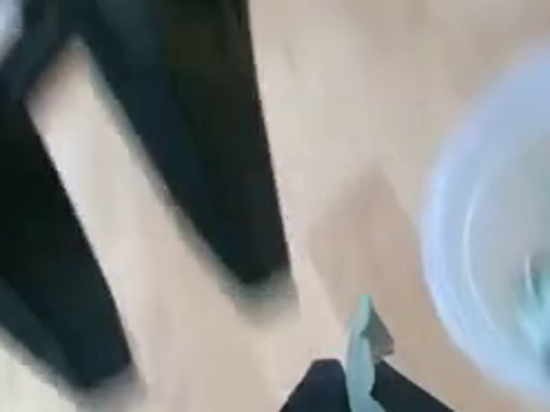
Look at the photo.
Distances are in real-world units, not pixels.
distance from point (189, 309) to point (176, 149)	29 cm.
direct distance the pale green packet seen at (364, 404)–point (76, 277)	6 cm.
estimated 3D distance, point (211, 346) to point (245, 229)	26 cm.
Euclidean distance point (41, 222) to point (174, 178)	4 cm.
